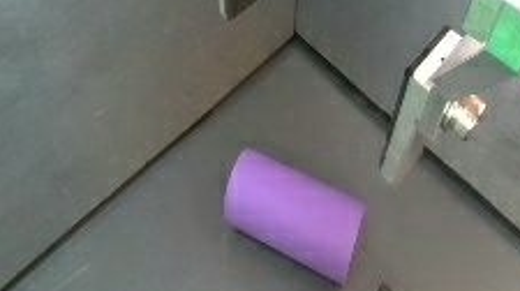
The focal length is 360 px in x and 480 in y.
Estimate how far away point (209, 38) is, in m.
0.354
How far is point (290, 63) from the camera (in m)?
0.398
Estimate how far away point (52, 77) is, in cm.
28.9
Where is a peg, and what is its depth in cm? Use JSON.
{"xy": [294, 218], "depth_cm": 26.4}
